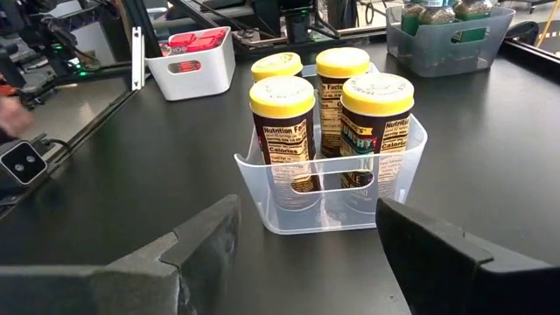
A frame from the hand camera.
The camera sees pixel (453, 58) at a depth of 471 mm.
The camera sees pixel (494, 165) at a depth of 304 mm.
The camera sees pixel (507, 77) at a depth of 459 mm.
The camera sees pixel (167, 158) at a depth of 404 mm.
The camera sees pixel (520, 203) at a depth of 260 mm.
